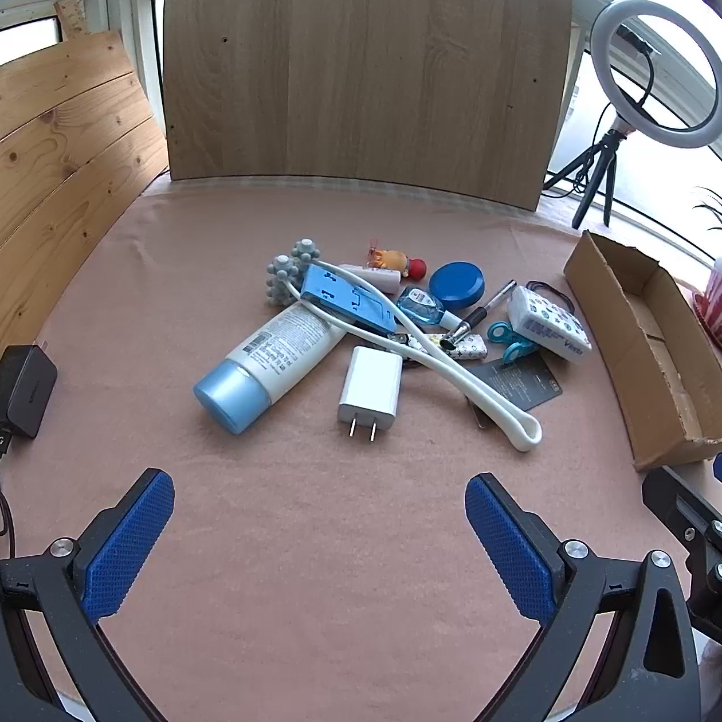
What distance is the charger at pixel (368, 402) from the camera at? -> The charger at pixel (368, 402) sits about 21.2 centimeters away.
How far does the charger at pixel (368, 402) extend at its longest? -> Maybe 5.1 centimeters.
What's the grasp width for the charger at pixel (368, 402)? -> That'd be about 3.5 centimeters.
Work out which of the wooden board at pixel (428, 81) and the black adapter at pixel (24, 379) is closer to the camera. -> Closer: the black adapter
